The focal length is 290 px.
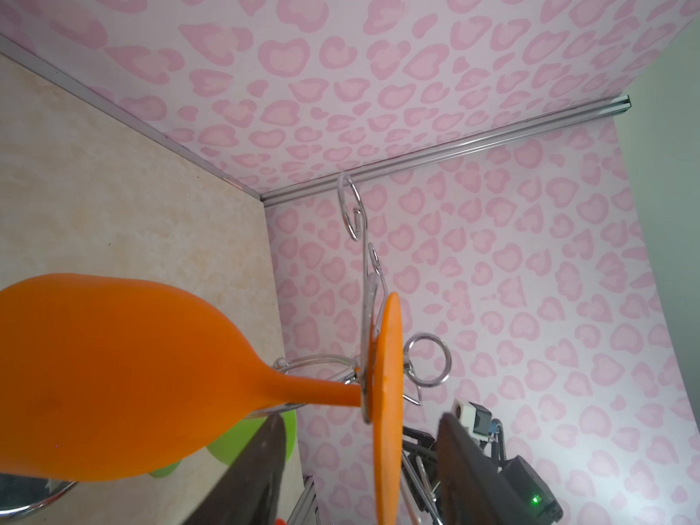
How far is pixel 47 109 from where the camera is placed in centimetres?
33.5

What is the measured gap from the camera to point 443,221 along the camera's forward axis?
2.586ft

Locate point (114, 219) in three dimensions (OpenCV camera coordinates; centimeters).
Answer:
(-30.3, -5.1, 38.9)

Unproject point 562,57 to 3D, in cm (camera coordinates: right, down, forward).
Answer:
(40.5, -36.3, 54.5)

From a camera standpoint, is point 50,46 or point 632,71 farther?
point 632,71

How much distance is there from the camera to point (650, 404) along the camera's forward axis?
2.204 ft

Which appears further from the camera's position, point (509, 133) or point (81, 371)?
point (509, 133)

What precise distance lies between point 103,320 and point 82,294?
0.067ft

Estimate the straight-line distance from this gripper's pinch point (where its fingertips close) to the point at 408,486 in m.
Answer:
0.377

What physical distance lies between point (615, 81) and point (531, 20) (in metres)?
0.376

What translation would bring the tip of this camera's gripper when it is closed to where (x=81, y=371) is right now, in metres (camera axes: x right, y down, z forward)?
(-0.098, -0.015, 0.014)

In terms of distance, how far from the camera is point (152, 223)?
447 millimetres

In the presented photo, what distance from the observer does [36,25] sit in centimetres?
32.3

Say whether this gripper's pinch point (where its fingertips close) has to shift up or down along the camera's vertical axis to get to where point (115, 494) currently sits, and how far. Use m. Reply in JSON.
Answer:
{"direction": "down", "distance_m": 0.185}

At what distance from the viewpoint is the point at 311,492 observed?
76.6cm

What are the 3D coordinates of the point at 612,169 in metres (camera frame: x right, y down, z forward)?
(0.658, -0.217, 0.713)

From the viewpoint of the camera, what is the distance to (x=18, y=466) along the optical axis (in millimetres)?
118

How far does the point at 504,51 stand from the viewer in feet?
1.644

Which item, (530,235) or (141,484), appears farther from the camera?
(530,235)

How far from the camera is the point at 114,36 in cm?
35.0

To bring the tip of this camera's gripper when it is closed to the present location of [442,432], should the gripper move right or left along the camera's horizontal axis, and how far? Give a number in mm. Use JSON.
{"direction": "right", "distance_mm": 25}

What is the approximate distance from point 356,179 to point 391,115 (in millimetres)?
225

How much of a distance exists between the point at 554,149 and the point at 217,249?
2.764ft

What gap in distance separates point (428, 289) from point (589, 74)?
0.562 meters

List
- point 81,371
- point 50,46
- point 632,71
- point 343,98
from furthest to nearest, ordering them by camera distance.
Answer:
point 632,71
point 343,98
point 50,46
point 81,371

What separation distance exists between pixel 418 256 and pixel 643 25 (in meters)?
0.583

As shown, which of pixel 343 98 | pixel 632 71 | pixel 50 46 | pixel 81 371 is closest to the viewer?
pixel 81 371
